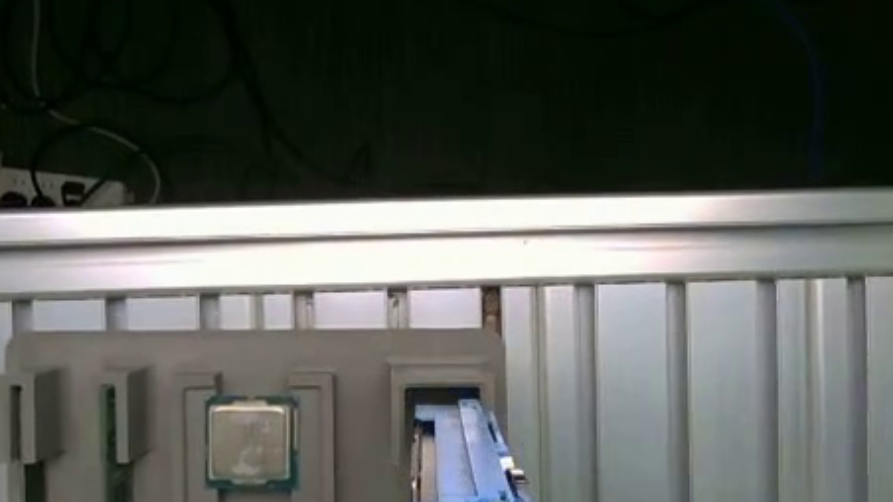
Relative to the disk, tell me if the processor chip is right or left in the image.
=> left
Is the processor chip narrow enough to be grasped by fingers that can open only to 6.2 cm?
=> Yes.
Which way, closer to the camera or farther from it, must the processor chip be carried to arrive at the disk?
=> closer
